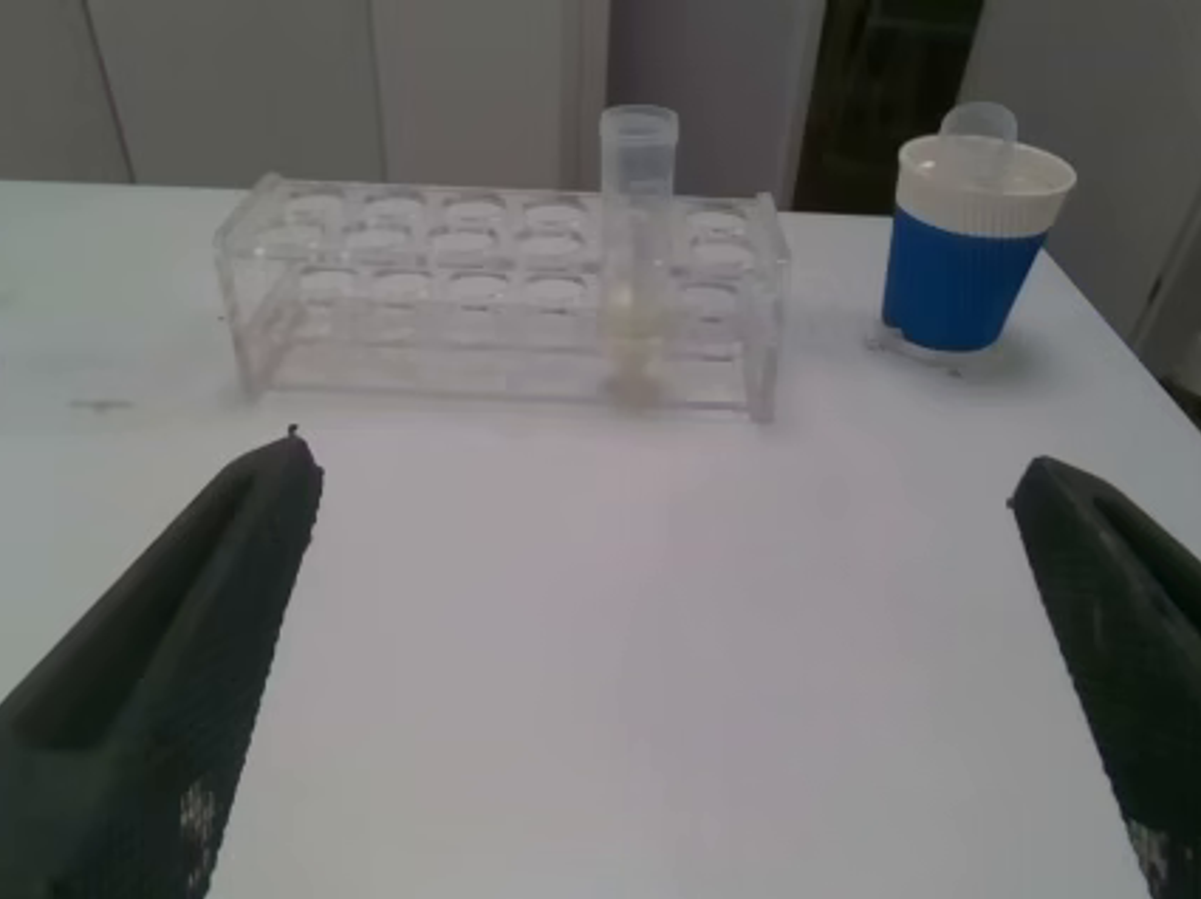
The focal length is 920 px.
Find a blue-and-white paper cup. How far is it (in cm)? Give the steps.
Position in the image: (970, 224)
Endpoints: (893, 237), (1036, 253)
Span in the image = √((1036 - 893)² + (253 - 237)²) = 144 px
Real span ≈ 6.4 cm
Distance from the camera = focal length · real span / span in the image = 920 · 6.4 / 144 = 40.9 cm
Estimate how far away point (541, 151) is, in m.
1.10
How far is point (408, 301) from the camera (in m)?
0.38
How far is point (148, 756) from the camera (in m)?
0.08
